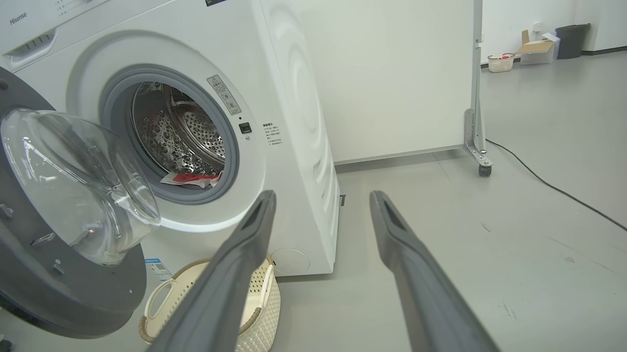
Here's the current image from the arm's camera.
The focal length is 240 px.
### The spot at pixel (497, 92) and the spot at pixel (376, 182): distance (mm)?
1491 millimetres

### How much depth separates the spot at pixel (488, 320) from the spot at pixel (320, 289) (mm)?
182 millimetres

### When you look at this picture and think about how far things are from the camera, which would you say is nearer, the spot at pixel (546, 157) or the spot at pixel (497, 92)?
The spot at pixel (546, 157)

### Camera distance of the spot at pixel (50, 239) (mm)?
259 millimetres

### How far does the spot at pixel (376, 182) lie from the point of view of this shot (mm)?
1040 millimetres

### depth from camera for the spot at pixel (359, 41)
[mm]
913 millimetres

